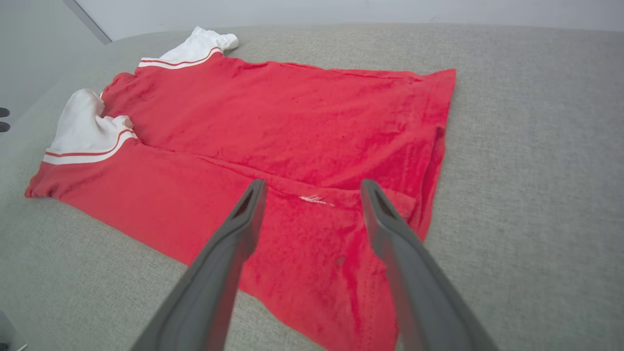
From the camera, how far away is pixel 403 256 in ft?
0.23

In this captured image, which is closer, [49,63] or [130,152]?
[130,152]

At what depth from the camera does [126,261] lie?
0.20 meters

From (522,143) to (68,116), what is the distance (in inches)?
18.94

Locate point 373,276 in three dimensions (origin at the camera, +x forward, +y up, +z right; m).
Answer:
(0.145, -0.063, 0.039)

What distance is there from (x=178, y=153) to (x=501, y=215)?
0.903 ft

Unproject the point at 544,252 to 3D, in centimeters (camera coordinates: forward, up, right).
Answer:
(13.6, -4.8, 14.1)

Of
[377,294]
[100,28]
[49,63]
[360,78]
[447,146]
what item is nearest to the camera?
[377,294]

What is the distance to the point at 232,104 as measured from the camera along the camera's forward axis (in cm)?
26.9

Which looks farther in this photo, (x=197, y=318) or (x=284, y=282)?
(x=284, y=282)

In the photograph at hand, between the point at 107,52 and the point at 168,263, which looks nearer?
the point at 168,263

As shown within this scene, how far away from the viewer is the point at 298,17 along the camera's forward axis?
1.765 ft

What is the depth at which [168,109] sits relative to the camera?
293 millimetres

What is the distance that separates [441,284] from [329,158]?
0.15 m

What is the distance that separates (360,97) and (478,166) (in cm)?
11.6

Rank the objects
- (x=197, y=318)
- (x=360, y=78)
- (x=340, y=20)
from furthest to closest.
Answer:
(x=340, y=20)
(x=360, y=78)
(x=197, y=318)

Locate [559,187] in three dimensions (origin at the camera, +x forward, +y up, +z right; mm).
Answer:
(152, -10, 167)

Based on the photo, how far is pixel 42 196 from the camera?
0.866ft

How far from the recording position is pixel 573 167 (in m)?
0.16

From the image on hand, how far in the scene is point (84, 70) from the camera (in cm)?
47.1

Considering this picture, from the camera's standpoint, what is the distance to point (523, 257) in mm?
138

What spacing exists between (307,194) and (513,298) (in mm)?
140

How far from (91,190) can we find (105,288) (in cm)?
11.1
